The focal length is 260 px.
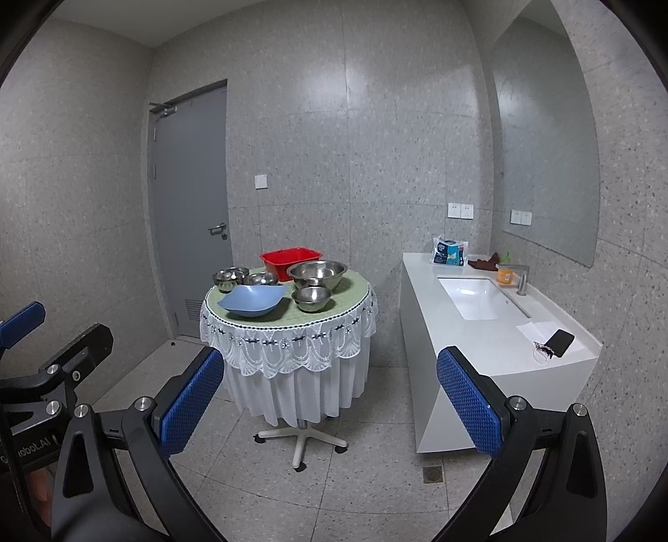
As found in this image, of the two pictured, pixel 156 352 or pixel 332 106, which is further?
pixel 156 352

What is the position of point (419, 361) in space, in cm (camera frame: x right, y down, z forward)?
(32.2, 29.9, 82.9)

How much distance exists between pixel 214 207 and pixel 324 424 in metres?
1.648

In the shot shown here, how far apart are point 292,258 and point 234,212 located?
820 mm

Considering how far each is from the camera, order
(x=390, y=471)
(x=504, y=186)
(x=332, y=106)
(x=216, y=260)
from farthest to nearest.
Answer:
1. (x=216, y=260)
2. (x=332, y=106)
3. (x=504, y=186)
4. (x=390, y=471)

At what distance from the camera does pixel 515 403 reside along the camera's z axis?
63 mm

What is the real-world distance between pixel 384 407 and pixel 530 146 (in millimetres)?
1646

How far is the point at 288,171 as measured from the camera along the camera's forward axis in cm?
151.2

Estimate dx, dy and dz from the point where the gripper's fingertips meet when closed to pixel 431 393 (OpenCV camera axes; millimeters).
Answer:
(280, 283, 480)

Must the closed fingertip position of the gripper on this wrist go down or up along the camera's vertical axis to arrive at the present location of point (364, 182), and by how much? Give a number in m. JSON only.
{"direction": "up", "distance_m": 0.588}

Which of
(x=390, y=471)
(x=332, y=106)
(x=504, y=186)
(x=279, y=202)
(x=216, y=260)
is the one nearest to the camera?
(x=390, y=471)

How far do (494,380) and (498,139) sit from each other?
1357 millimetres

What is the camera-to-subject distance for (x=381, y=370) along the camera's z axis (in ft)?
5.748

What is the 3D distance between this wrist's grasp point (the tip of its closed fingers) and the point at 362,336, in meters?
0.703

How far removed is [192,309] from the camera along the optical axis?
2103 millimetres

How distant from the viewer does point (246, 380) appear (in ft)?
2.334

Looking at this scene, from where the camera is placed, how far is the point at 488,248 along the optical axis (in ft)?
4.595

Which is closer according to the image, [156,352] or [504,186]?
[504,186]

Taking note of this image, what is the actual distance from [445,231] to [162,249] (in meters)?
2.273

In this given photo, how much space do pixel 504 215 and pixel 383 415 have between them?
1356 mm

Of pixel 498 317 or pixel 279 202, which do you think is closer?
pixel 498 317

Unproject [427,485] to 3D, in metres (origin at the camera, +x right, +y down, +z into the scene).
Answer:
(0.469, 0.984, 0.843)

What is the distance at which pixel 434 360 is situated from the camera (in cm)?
61.8

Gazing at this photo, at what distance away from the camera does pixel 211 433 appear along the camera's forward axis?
1.182 metres

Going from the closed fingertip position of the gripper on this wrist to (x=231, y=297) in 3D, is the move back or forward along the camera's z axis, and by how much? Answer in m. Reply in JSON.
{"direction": "forward", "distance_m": 0.586}

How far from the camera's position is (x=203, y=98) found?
4.881 feet

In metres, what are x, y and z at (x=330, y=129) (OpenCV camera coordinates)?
(0.018, -0.882, 1.381)
